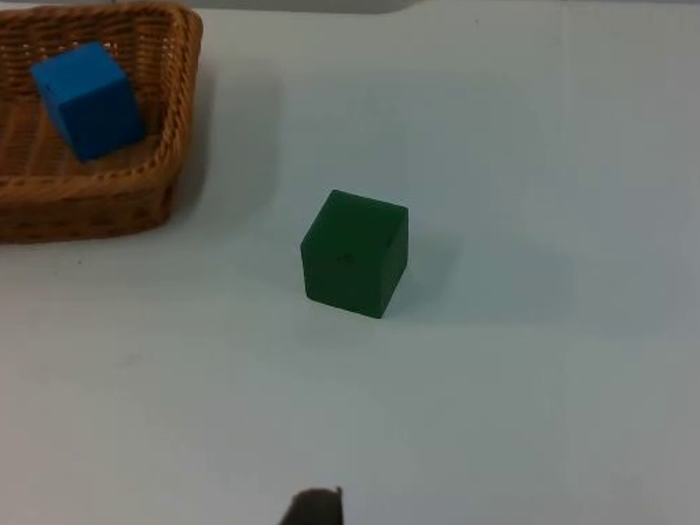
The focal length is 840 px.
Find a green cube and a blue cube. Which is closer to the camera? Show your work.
Green cube: at (354, 248), depth: about 46.4 cm
Blue cube: at (84, 90), depth: about 53.7 cm
Comparison: 46.4 < 53.7
Closer: green cube
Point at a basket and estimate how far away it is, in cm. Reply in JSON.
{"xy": [14, 186], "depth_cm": 48.5}
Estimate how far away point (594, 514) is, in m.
0.412
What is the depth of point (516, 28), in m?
0.685
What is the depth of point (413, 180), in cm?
57.1
